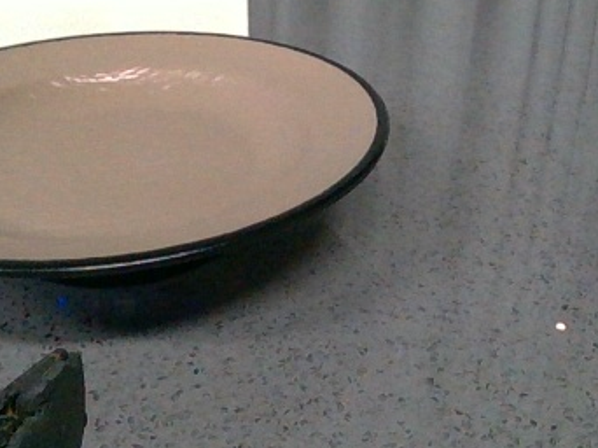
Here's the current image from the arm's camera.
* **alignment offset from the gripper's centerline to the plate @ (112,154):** 9.3 centimeters to the left, then 6.8 centimeters down
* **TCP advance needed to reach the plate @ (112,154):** 21.9 centimeters
